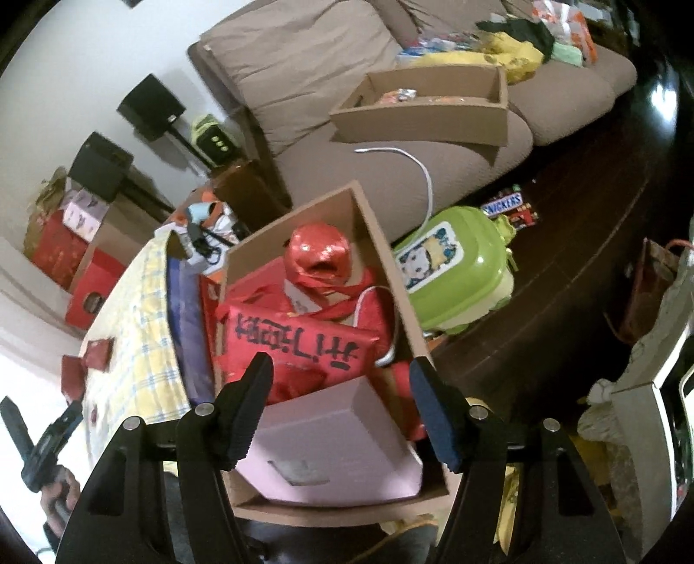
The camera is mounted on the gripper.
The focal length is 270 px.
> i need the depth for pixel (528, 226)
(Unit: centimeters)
around 68.1 cm
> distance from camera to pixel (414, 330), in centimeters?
around 22.0 cm
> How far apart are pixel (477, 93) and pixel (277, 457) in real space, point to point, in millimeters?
around 770 mm
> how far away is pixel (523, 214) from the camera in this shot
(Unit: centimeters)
around 69.9 cm
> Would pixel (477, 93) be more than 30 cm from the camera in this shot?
yes
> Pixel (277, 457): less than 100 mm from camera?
no
